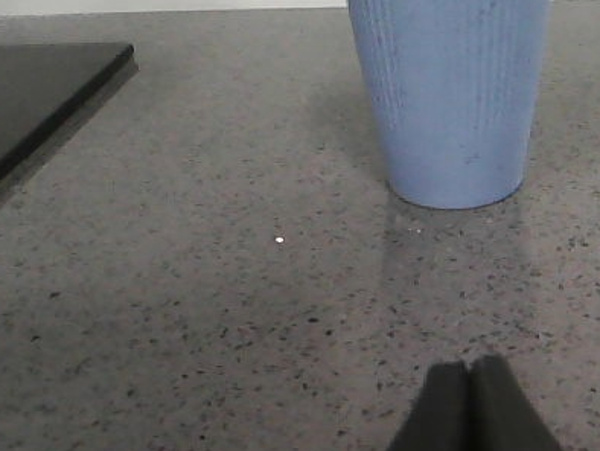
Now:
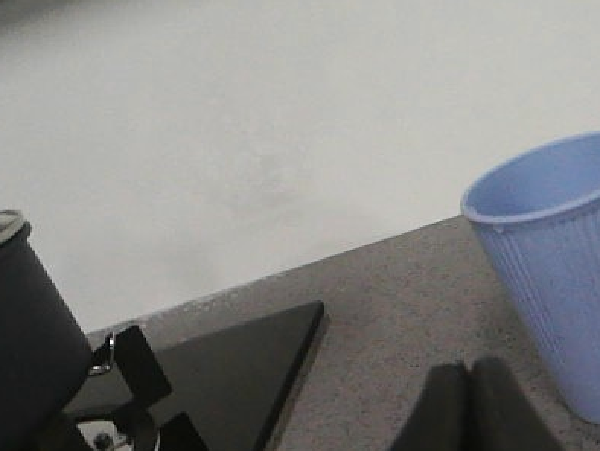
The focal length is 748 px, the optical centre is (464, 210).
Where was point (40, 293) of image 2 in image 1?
out of view
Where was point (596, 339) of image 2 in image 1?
[444, 98]
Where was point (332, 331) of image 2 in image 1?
[138, 76]
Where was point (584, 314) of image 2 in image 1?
[438, 64]
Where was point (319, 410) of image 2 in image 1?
[98, 142]
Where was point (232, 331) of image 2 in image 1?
[11, 49]
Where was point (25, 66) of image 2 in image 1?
out of view
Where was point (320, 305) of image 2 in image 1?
[128, 48]
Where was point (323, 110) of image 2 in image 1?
out of view
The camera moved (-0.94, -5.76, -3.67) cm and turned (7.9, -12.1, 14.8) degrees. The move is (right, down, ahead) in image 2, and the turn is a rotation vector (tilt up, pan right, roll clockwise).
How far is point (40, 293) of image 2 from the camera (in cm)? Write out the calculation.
Same point in image 1: out of view, so can't triangulate
Depth ≈ 37.6 cm
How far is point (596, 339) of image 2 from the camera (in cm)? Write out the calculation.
Same point in image 1: (444, 98)
Lens distortion: small
Corrected for the turn = (444, 98) rotated by (-7.9, 12.1, -14.8) degrees = (586, 189)
Disparity in y = 189 − 339 = -150 px
Pixels from centre = 189 − 210 = -21 px
Depth = (focal length × move down − pixels from centre × move ahead) ÷ disparity = (748 × (-5.76) − (-21) × (-3.67)) ÷ (-150) = (-4308.48 − 77.07) ÷ (-150) = -4385.55 ÷ (-150) = 29.2 cm
